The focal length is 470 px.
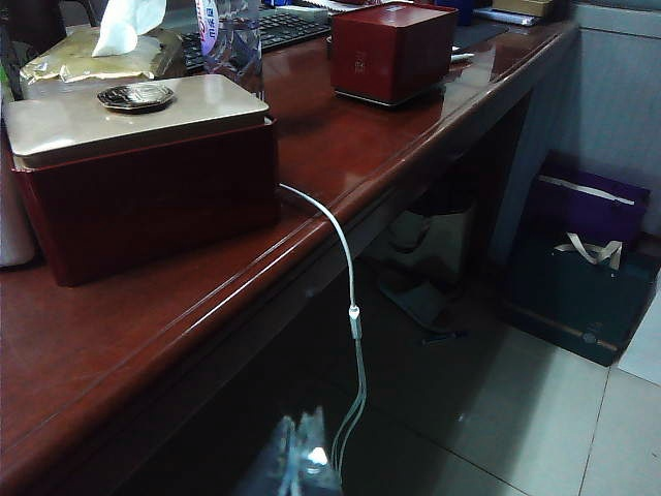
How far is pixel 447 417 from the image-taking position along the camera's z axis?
108.1 centimetres

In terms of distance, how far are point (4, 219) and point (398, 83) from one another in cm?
42.4

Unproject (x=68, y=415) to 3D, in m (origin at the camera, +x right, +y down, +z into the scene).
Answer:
(-0.128, 0.081, 0.226)

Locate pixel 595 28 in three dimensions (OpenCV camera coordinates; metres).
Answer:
(0.594, -0.500, 1.079)

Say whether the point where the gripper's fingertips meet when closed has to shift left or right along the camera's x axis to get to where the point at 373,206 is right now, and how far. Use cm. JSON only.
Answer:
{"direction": "right", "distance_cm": 4.2}

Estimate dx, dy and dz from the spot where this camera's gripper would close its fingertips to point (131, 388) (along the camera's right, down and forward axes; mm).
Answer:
(-98, 36, 150)

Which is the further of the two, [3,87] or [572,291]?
[572,291]

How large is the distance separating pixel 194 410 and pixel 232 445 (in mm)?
795

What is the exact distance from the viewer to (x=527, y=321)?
1.307 meters

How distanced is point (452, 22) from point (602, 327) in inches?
37.03

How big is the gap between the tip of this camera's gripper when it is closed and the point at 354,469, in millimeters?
975

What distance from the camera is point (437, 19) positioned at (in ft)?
1.899

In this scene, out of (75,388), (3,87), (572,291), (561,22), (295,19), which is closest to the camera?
(75,388)

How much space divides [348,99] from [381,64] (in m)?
0.080

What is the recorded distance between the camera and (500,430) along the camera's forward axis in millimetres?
1059

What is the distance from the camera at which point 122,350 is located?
0.258m

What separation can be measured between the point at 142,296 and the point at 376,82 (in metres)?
0.388

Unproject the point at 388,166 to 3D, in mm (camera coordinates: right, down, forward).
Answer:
(51, -77, 456)

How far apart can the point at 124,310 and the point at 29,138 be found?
11.0 cm

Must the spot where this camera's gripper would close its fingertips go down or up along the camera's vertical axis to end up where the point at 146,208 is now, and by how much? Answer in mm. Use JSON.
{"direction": "up", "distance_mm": 61}

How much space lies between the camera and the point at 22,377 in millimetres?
241

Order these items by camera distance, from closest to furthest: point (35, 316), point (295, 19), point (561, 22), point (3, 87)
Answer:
point (35, 316), point (3, 87), point (295, 19), point (561, 22)

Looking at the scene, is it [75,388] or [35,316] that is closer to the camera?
[75,388]

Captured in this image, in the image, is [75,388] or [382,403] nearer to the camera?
[75,388]

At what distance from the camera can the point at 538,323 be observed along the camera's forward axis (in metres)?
1.288

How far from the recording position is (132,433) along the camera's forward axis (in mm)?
247

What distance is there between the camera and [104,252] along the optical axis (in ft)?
0.980
